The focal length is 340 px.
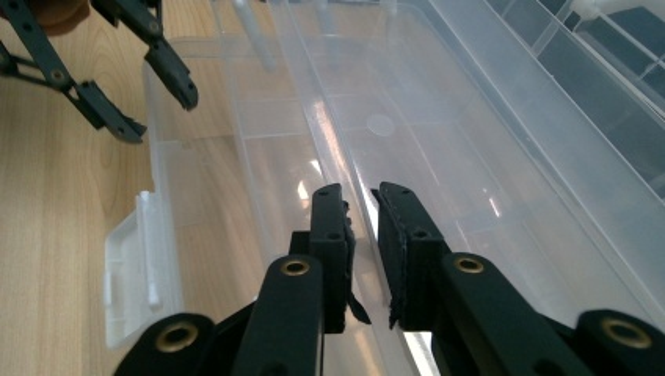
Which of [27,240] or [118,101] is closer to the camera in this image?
[27,240]

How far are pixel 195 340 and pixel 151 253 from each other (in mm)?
123

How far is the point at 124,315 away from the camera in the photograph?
0.180m

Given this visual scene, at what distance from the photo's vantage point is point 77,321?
0.222 meters

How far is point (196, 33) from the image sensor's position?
419mm

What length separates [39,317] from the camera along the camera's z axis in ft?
0.718

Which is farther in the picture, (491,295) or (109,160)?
(109,160)

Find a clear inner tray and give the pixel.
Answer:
[438,124]

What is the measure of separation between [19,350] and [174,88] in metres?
0.186

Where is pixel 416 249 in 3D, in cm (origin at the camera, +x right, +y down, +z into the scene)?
(1.9, 1.4, 7.7)

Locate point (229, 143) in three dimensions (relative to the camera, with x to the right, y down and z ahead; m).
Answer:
(-0.099, -0.045, 0.333)

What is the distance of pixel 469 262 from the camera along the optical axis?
71 mm

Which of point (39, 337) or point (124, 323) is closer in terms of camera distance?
point (124, 323)

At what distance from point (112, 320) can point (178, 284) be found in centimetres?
5.3

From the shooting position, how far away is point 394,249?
0.280ft

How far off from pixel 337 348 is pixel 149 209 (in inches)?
6.40

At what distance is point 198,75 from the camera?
1.104 ft

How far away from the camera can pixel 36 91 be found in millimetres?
316
